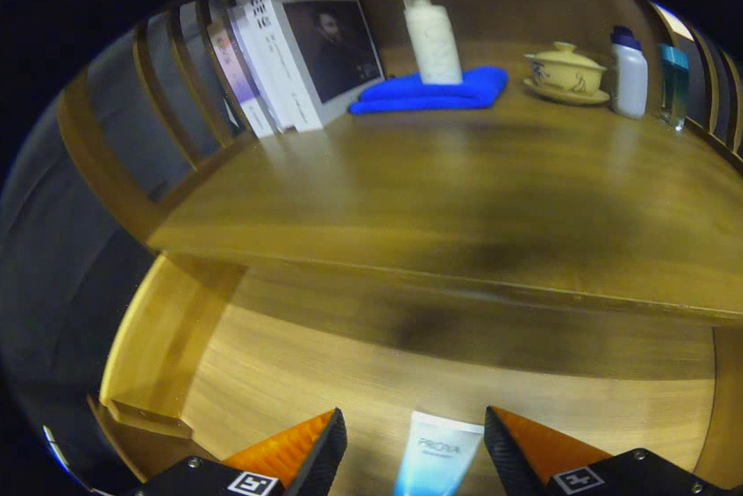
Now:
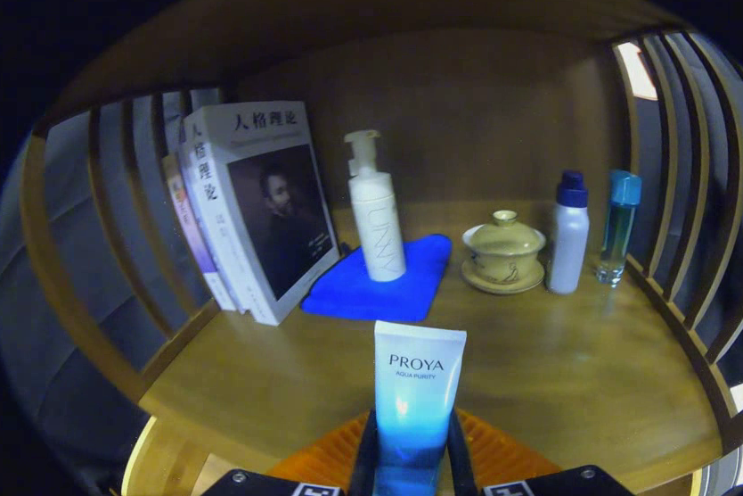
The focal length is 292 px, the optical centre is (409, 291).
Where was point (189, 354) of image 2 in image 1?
[217, 179]
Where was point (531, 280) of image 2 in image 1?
[598, 97]
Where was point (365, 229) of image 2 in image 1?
[421, 42]
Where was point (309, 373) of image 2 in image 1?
[361, 149]
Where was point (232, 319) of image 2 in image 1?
[268, 144]
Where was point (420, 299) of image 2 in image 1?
[484, 90]
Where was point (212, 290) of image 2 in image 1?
[248, 118]
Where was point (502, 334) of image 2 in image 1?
[575, 126]
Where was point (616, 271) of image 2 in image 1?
[678, 121]
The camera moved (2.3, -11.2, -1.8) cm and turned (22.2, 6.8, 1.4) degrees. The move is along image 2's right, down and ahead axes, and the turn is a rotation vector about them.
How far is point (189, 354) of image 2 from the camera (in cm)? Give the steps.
In image 1: (217, 179)
Lens distortion: too large to triangulate
Depth by eye ~ 24.6 cm
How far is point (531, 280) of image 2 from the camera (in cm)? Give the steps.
In image 1: (598, 97)
Lens distortion: too large to triangulate
Depth by eye ~ 26.3 cm
